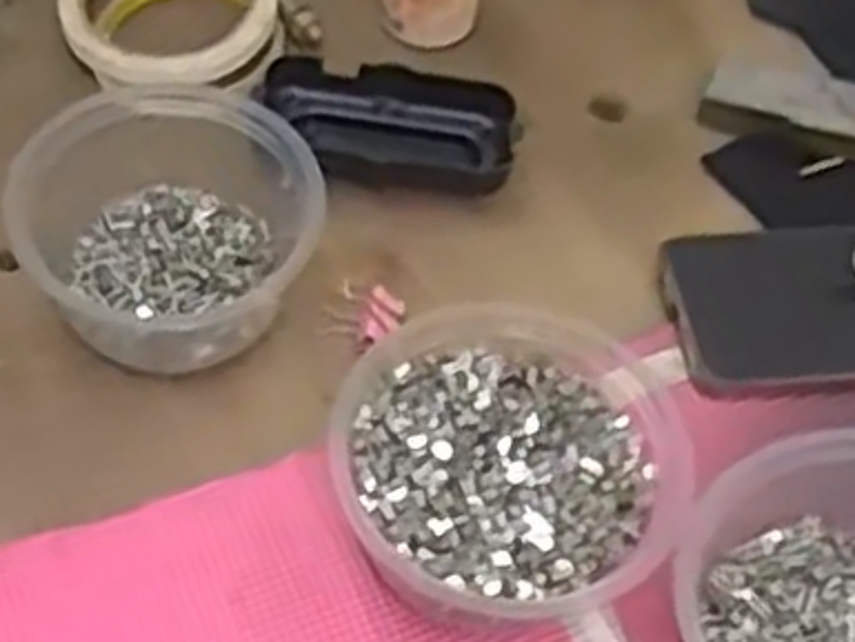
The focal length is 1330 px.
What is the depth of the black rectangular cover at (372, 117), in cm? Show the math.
Opposite edges: (260, 99), (517, 127)
Physical span ≈ 11.2 cm
Span in the image = √((517 − 260)² + (127 − 99)²) = 259 px
Depth = focal length × physical span ÷ span in the image = 1330 × 11.2 ÷ 259 = 57.5 cm
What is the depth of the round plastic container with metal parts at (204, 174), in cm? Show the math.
Opposite edges: (2, 215), (327, 215)
Physical span ≈ 12.9 cm
Span in the image = 327 − 2 = 325 px
Depth = focal length × physical span ÷ span in the image = 1330 × 12.9 ÷ 325 = 52.8 cm
